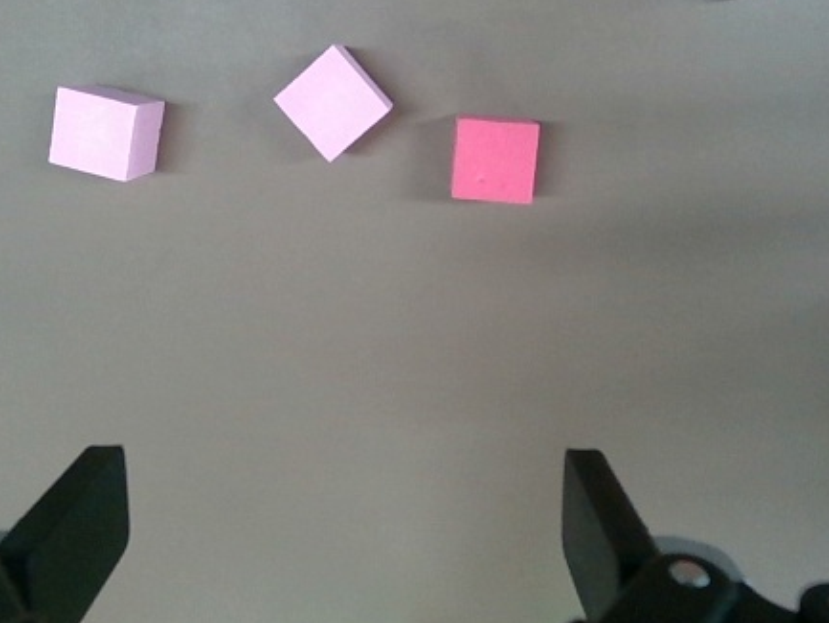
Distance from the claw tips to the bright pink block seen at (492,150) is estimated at 0.41 meters.
